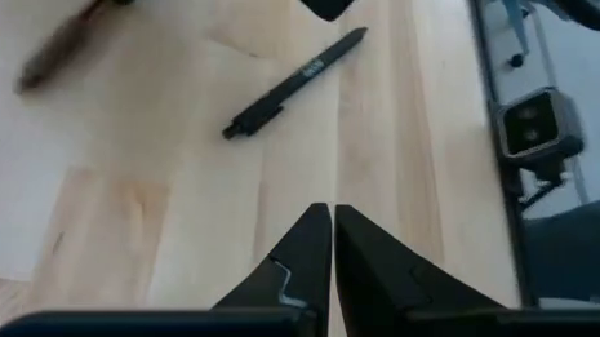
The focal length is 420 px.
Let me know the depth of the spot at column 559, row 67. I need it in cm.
187.3 centimetres
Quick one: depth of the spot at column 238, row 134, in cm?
22.1 centimetres
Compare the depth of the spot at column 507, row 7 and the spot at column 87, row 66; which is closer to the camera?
the spot at column 87, row 66
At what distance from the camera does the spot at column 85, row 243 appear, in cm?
17.0 centimetres
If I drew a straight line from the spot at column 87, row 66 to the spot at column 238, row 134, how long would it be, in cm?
8.0 centimetres
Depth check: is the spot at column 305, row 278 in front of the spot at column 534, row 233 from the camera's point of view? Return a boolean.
true
